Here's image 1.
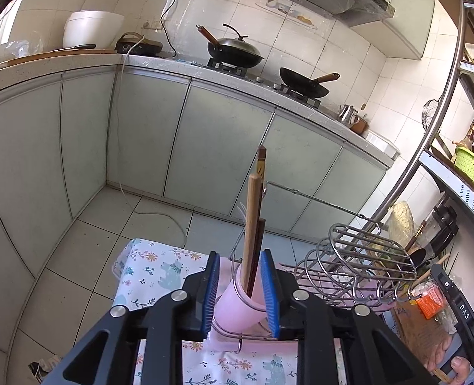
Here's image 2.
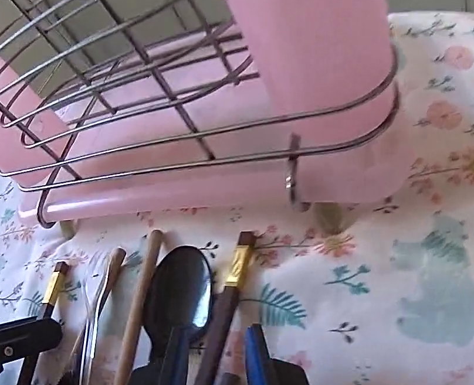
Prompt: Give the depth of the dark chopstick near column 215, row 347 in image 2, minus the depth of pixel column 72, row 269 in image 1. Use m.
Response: -0.468m

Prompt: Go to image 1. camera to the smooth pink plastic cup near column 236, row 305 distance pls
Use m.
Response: About 0.183m

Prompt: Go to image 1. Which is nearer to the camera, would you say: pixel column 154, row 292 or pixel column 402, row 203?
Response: Pixel column 154, row 292

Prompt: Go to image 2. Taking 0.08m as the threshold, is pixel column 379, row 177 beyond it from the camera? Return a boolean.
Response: True

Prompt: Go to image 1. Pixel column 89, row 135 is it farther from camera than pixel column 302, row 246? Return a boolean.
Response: False

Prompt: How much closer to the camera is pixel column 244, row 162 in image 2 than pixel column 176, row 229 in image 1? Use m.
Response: 0.880m

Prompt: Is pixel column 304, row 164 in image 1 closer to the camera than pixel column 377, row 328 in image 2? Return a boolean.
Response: False

